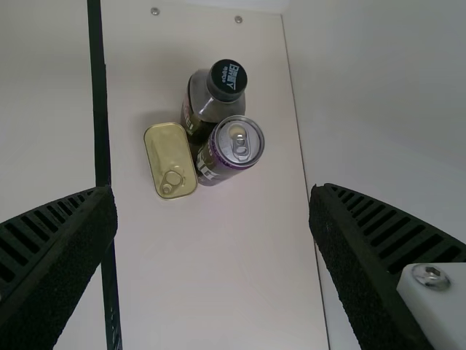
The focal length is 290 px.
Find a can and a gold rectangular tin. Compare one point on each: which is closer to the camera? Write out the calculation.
Can: pixel (234, 147), depth: about 29.2 cm
Gold rectangular tin: pixel (165, 140), depth: about 37.5 cm
Depths: 29.2 < 37.5
Answer: can
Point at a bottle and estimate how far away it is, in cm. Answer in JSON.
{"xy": [214, 98], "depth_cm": 30.0}
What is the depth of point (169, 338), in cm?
38.1
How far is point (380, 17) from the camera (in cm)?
32.0
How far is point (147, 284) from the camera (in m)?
0.385
